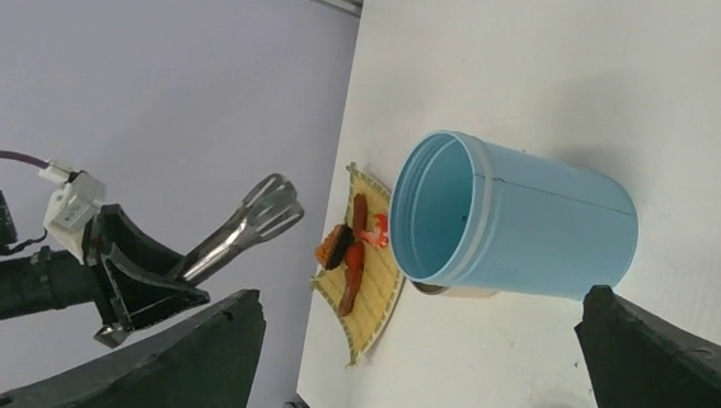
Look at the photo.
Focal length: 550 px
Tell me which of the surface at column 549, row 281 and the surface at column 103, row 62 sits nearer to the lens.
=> surface at column 549, row 281
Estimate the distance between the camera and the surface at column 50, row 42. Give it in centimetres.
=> 82.9
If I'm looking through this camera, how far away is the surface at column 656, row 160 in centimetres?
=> 38.3
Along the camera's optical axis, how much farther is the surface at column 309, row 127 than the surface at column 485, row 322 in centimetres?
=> 44.1
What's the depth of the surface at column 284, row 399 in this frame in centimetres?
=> 100.0
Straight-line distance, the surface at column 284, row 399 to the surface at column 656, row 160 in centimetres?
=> 81.2
